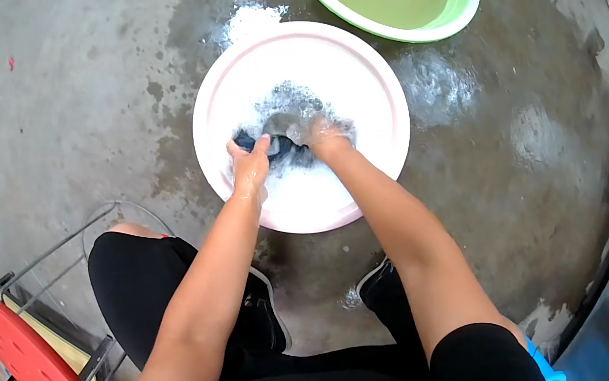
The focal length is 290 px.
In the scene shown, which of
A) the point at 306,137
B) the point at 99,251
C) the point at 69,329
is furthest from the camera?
the point at 69,329

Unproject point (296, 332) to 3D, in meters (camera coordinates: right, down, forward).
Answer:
(-0.017, 0.384, 0.733)

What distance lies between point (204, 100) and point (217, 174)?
5.02 inches

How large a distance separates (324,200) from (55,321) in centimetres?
116.3

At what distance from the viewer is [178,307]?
305 mm

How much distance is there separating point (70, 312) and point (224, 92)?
3.277 feet

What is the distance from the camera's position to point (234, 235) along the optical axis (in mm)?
370

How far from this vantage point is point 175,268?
380mm

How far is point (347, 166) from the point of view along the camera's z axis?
17.70 inches

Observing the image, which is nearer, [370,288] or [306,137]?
[306,137]

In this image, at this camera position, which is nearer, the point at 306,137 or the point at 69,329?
the point at 306,137

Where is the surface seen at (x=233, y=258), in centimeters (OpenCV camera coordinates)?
(-8.9, 8.6, 35.7)

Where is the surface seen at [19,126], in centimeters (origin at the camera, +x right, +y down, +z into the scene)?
(-86.5, -23.7, 56.7)

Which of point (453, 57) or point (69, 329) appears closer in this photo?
point (453, 57)

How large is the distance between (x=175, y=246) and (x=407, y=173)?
1.562 ft

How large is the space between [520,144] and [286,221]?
597mm

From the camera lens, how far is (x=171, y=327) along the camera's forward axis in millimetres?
288

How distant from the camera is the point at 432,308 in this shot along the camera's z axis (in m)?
0.267

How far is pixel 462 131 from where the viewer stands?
57.8 cm

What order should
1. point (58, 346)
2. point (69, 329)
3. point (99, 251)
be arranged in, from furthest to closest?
point (69, 329) → point (58, 346) → point (99, 251)

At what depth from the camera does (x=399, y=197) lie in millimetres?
373

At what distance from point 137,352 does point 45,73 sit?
779 millimetres

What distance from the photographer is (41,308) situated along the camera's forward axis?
75.3 centimetres
